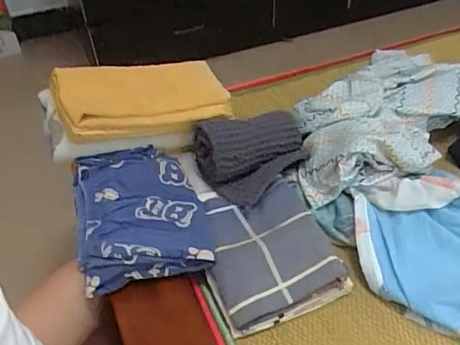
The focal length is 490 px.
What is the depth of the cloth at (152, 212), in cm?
82.4
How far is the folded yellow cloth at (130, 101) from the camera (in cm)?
92.7
